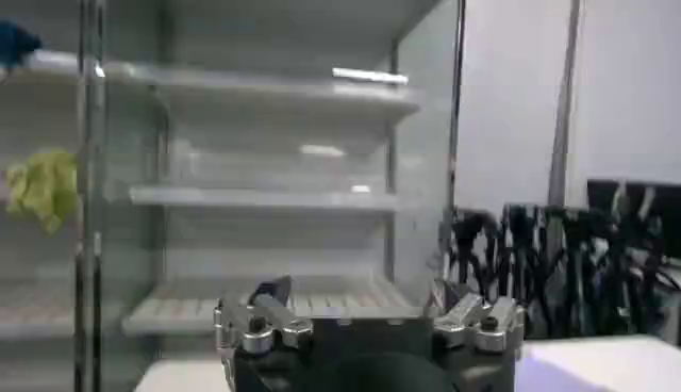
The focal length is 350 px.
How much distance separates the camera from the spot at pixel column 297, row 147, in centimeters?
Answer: 144.2 cm
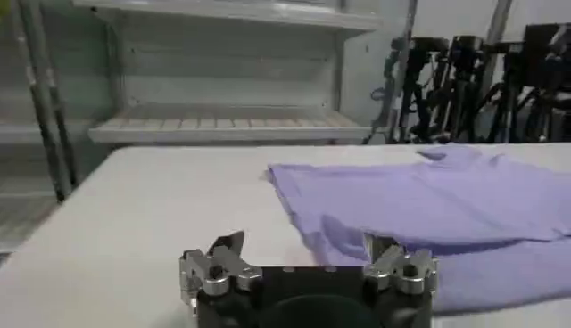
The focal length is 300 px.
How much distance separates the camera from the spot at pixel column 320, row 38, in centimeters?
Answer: 126.6 cm
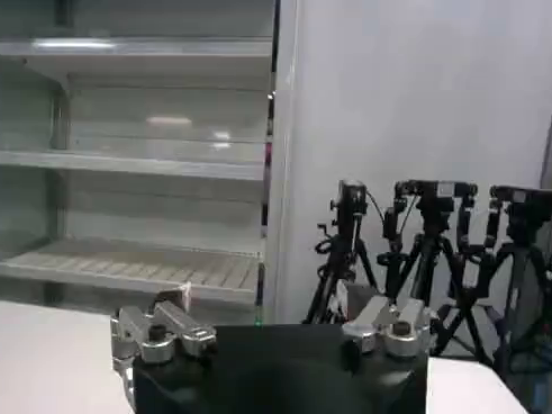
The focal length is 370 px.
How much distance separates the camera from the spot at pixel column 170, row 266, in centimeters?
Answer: 128.2 cm
